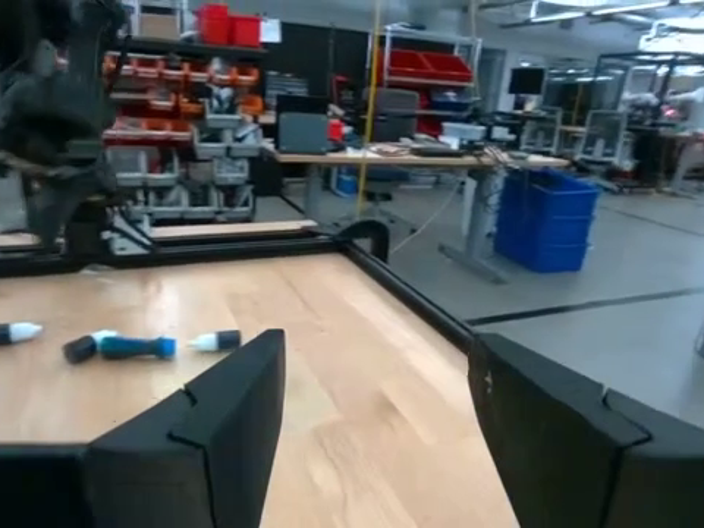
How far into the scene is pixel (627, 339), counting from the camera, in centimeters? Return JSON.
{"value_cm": 244}
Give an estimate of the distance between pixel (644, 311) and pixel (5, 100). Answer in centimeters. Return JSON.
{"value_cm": 315}
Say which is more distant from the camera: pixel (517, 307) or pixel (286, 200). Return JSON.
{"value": "pixel (286, 200)"}
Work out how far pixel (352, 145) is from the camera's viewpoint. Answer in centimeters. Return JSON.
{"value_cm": 255}
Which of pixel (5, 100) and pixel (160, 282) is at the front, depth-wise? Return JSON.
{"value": "pixel (5, 100)"}
